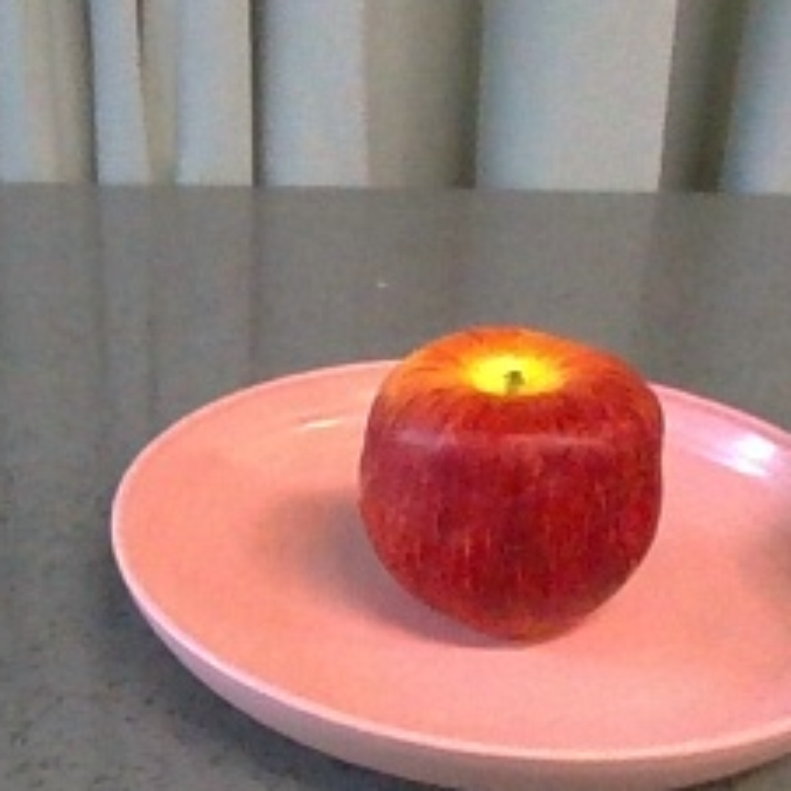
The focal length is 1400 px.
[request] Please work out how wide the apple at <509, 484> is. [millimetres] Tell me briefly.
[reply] The apple at <509, 484> has a width of 70 millimetres.
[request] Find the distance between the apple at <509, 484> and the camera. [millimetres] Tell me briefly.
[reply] The camera sees the apple at <509, 484> at a depth of 304 millimetres.
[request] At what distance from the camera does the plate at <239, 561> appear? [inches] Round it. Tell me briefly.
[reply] The camera sees the plate at <239, 561> at a depth of 14 inches.
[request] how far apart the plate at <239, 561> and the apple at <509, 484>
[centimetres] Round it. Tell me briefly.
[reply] A string stretched from the plate at <239, 561> to the apple at <509, 484> would measure 9 centimetres.
